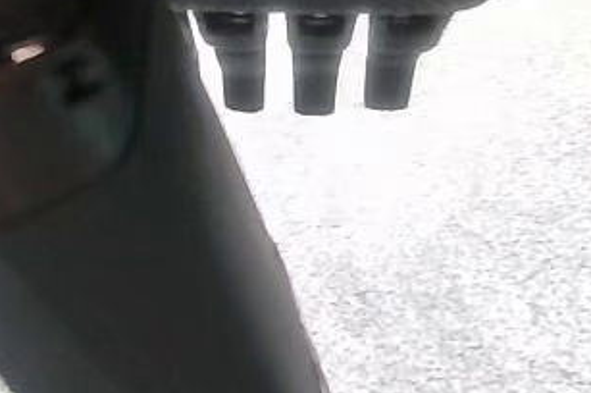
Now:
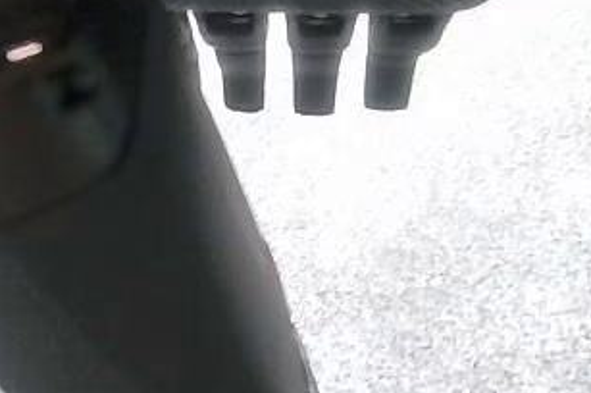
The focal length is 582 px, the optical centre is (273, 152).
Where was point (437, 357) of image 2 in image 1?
[489, 357]
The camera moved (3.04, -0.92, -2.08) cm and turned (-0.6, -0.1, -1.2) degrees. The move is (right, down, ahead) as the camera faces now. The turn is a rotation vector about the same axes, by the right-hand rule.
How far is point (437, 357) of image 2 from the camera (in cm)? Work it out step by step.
Match in image 1: (489, 357)
Lens distortion: small
Without the rotation = (489, 357) rotated by (0.6, 0.1, 1.2) degrees = (485, 355)
Disparity in x = 485 − 437 = 48 px
Pixels from centre = 485 − 273 = 212 px
Depth = (focal length × move right − pixels from centre × move ahead) ÷ disparity = (582 × 3.04 − 212 × (-2.08)) ÷ 48 = (1769.28 − (-440.96)) ÷ 48 = 2210.24 ÷ 48 = 46.0 cm
